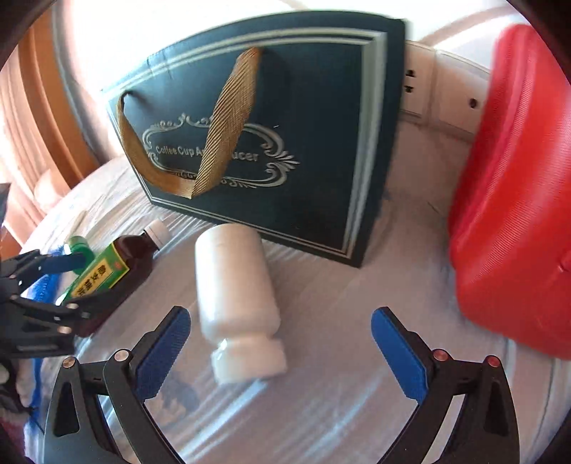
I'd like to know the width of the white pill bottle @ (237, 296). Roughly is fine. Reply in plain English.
Edge to edge, the white pill bottle @ (237, 296) spans 5 centimetres.
